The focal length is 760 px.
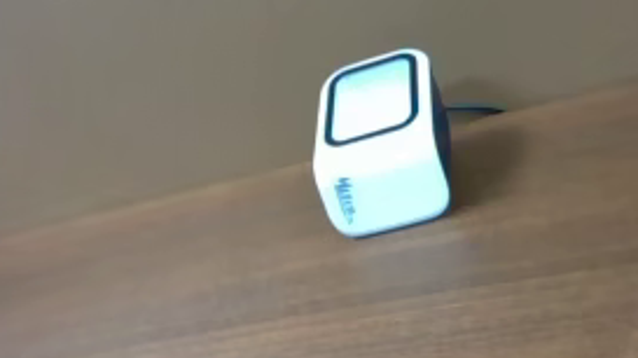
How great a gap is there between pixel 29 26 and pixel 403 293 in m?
0.45

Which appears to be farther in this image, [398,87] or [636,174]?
[398,87]

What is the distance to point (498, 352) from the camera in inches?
15.16

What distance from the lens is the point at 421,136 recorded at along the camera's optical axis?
508mm

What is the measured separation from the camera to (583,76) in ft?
1.95

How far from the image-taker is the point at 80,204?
32.29 inches

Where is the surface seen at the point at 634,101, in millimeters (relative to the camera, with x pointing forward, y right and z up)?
(550, 241, 58)

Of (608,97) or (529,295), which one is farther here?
(608,97)

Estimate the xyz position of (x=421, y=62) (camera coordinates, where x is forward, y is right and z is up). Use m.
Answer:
(0.562, 0.079, 0.088)

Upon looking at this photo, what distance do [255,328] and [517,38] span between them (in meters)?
0.30

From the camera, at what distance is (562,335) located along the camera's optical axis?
0.38 meters

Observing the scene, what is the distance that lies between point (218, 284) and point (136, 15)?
25.9cm

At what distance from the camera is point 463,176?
56.0 cm

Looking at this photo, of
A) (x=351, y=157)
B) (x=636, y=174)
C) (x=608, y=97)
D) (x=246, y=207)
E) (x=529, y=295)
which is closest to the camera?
(x=529, y=295)

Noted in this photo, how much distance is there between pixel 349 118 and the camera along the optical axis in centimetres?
55.2

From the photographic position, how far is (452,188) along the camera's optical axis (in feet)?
1.81

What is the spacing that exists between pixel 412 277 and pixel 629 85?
0.832ft

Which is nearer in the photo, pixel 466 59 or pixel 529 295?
pixel 529 295

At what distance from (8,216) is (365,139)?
491mm

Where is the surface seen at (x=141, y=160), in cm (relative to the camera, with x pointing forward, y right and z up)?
(76.8, -16.8, 1.9)

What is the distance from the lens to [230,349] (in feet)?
1.62

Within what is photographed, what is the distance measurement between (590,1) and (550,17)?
0.03 meters

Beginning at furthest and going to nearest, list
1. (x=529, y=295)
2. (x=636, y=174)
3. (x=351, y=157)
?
(x=351, y=157), (x=636, y=174), (x=529, y=295)
